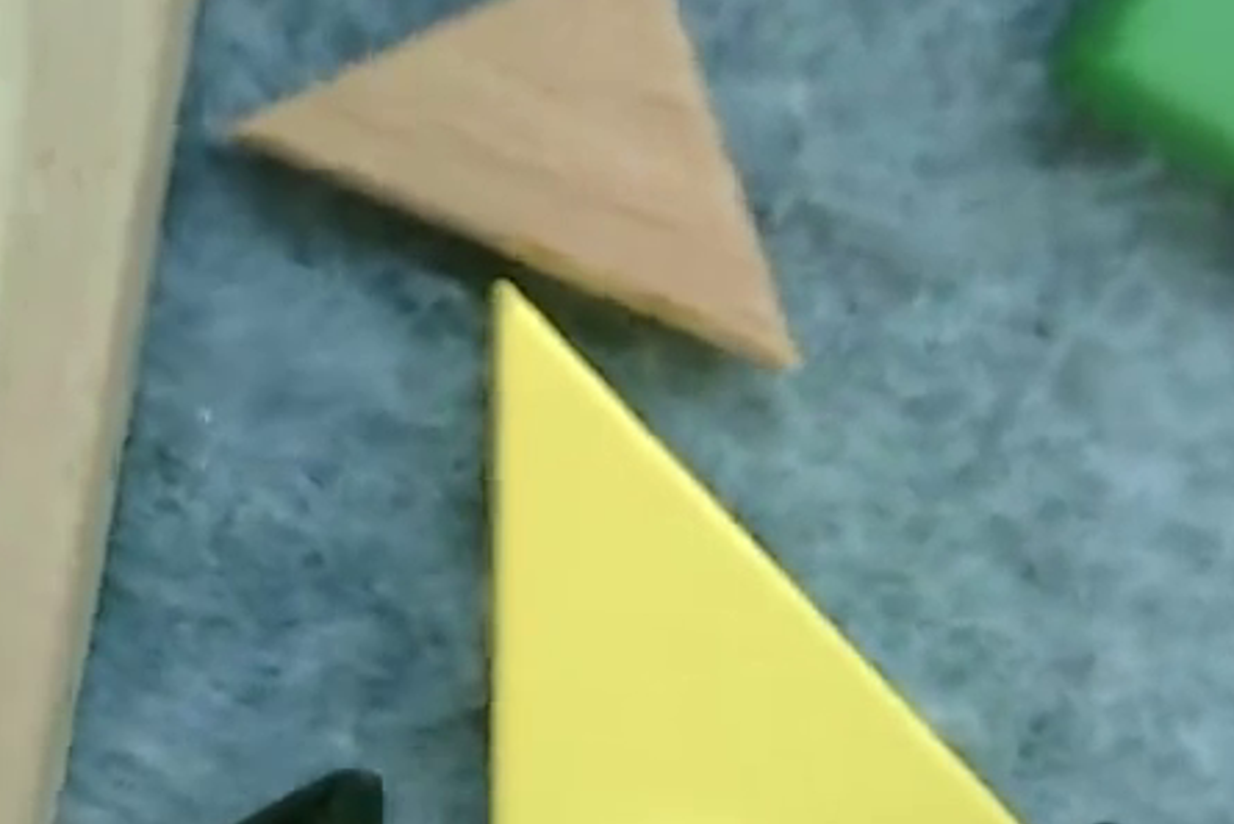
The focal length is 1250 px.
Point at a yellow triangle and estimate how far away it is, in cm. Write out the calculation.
Location: (647, 708)
Opposite edges: (493, 758), (964, 763)
Size in pixels = sqrt((964 - 493)**2 + (763 - 758)**2) = 471 px
Real size ~ 4.2 cm
Depth = focal length * real size / size in pixels = 1250 * 4.2 / 471 = 11.1 cm
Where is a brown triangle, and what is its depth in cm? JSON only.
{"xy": [553, 137], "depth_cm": 9.5}
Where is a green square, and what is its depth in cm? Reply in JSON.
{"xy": [1202, 45], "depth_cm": 9.3}
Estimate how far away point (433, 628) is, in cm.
11.5
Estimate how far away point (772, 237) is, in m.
0.106
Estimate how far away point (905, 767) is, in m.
0.112
